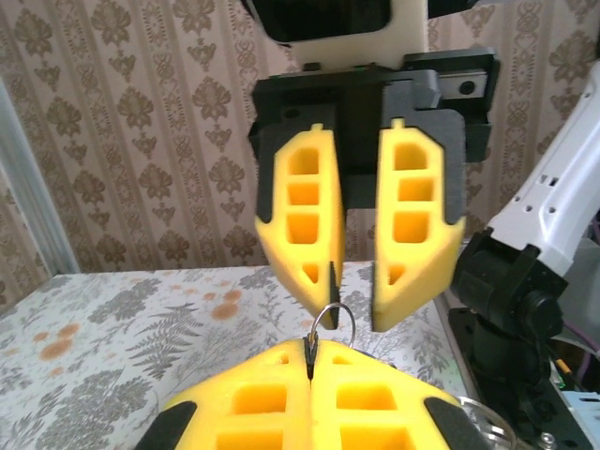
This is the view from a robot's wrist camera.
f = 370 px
Question: In the actual world, the spot at (90, 351) is how far from the spot at (54, 198), in cm?
Answer: 38

Question: depth of the spot at (540, 80)
I need it in cm.
Answer: 55

Question: Camera-wise, the spot at (90, 351) or the spot at (482, 96), which is closer?
Answer: spot at (482, 96)

